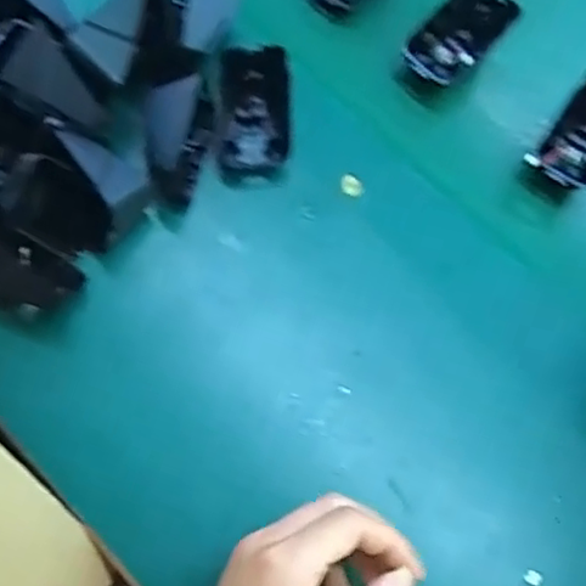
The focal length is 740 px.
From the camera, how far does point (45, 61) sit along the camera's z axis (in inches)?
16.71

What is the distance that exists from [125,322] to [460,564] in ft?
0.80

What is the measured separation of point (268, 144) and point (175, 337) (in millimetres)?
138

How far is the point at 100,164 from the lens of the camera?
423 mm

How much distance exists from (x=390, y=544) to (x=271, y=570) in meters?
0.06

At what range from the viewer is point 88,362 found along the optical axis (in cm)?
42.4

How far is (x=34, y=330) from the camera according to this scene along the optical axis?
1.368ft

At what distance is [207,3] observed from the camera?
49.0 cm

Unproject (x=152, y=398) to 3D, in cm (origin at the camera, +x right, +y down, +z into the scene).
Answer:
(-8.3, 6.2, 42.8)

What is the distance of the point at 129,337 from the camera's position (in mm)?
435

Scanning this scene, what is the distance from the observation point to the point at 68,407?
0.41m

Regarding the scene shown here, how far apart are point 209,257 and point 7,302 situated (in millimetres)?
126

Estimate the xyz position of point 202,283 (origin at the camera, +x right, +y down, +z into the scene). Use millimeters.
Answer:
(-56, -5, 458)

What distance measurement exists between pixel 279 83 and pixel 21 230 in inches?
7.20

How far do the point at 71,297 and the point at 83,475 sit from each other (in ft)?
0.35

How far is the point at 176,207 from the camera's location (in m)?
0.47

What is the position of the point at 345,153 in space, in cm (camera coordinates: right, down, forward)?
(3.0, -8.5, 50.0)

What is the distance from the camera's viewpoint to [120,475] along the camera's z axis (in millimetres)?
406
